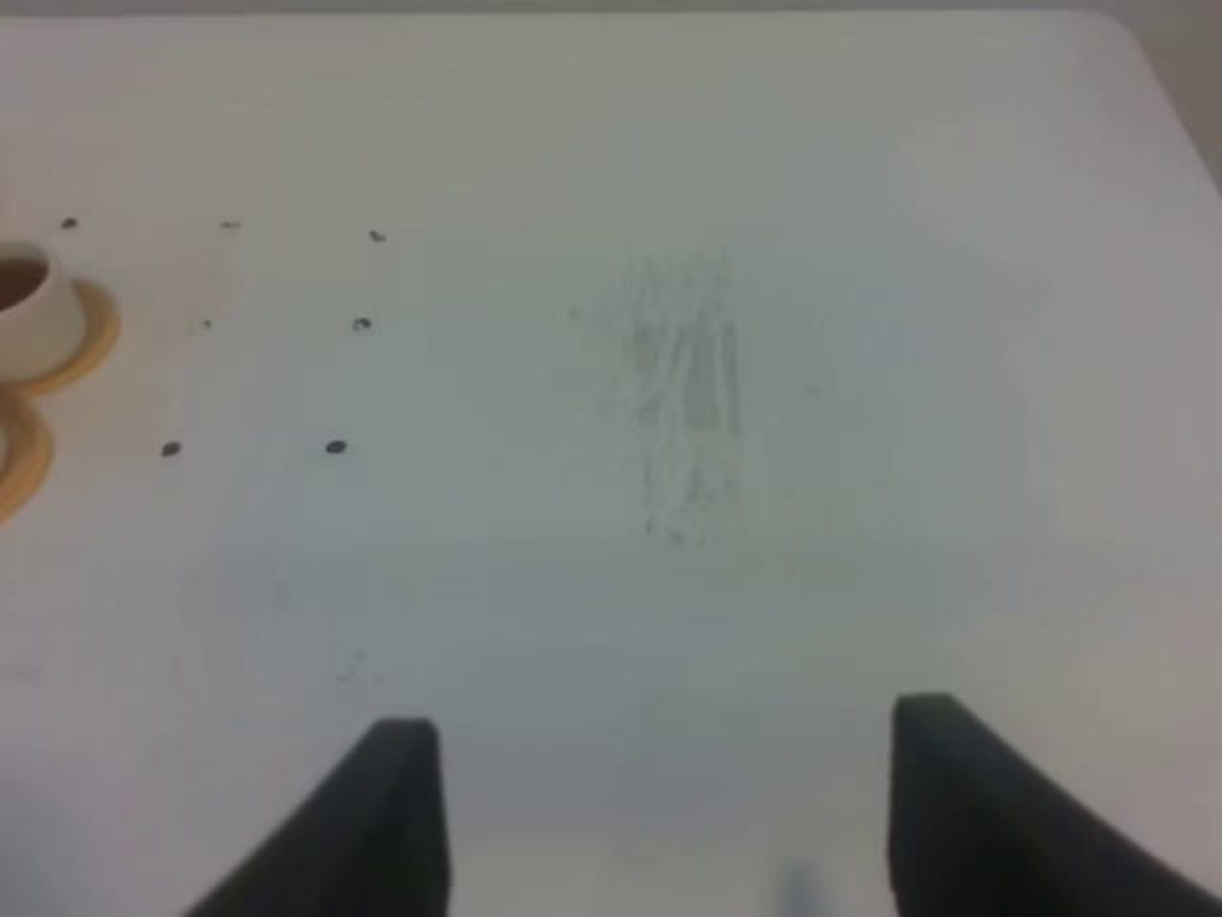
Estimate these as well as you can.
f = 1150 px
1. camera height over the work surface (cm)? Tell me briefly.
It's 34.4 centimetres up.
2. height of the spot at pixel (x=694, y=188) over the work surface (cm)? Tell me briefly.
It's 0.0 centimetres up.
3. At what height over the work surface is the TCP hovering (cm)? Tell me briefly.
The drop is 23.3 centimetres.
